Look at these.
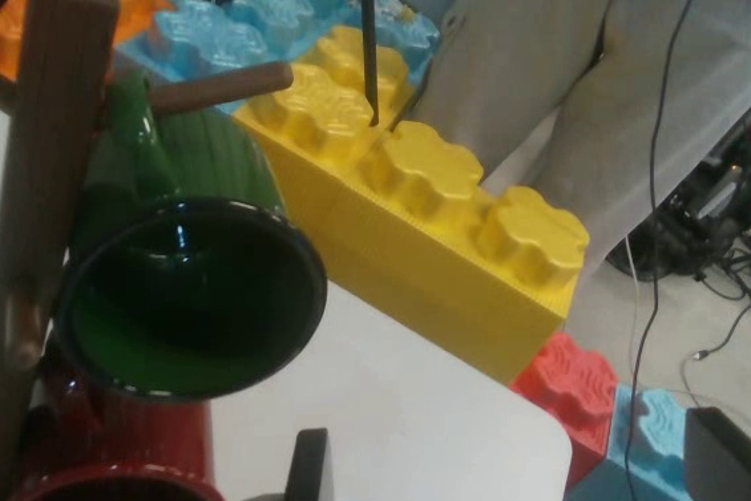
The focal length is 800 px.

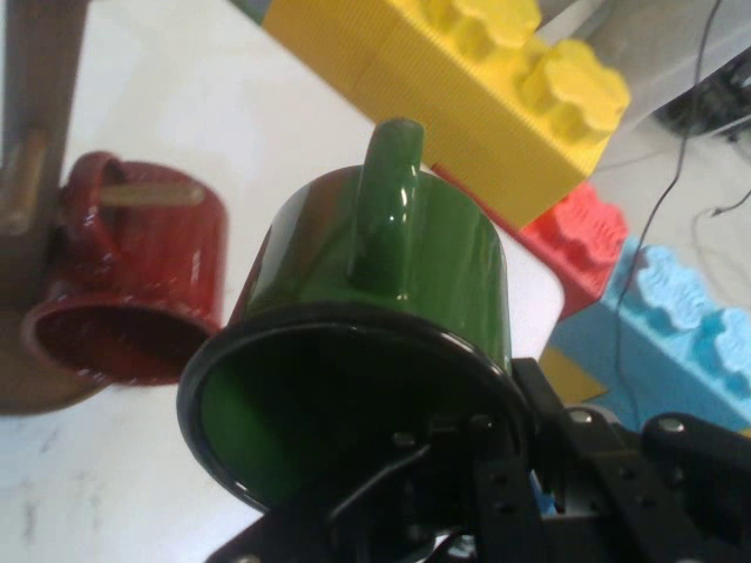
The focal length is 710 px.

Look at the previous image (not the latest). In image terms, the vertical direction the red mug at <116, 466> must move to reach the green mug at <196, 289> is up.
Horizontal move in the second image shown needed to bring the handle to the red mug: left.
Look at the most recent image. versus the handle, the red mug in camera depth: farther
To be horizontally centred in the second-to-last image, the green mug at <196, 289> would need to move right.
